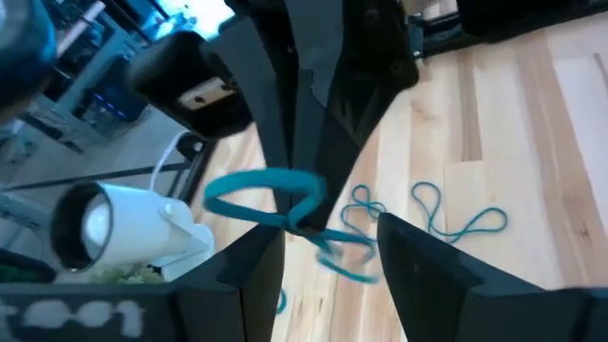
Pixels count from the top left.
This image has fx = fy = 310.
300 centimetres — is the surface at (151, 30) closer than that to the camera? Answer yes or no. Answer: no
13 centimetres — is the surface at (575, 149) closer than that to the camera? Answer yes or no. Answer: no
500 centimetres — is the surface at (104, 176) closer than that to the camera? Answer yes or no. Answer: yes
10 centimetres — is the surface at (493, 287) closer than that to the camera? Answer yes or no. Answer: yes
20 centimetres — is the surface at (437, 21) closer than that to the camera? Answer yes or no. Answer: no
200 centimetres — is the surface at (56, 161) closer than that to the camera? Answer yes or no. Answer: no
